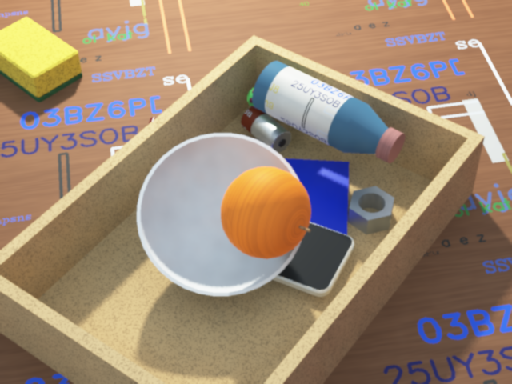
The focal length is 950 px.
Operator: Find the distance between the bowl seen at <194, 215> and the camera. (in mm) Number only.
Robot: 855
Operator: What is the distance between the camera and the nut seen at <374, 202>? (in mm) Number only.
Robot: 897
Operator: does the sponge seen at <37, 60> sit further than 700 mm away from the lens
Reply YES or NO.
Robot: YES.
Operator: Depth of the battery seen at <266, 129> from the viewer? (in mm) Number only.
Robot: 946
